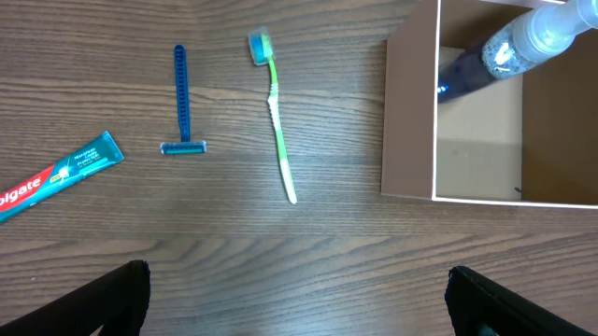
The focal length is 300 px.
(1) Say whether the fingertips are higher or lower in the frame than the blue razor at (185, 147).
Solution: lower
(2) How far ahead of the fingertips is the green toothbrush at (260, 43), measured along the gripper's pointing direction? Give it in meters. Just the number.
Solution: 0.276
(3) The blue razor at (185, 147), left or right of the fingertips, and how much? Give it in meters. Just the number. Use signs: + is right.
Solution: -0.115
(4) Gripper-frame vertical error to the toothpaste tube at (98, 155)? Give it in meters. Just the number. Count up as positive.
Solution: -0.045
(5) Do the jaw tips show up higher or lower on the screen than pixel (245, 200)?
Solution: lower
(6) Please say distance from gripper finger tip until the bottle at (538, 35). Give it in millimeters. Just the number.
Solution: 275
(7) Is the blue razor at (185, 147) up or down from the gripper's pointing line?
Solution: down
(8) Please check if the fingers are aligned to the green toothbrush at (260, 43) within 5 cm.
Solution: no
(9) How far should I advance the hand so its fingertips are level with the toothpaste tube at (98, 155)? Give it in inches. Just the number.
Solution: 7.8
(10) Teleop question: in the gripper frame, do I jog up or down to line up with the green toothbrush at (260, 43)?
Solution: up
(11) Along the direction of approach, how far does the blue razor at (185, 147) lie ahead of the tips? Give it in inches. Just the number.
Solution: 8.4
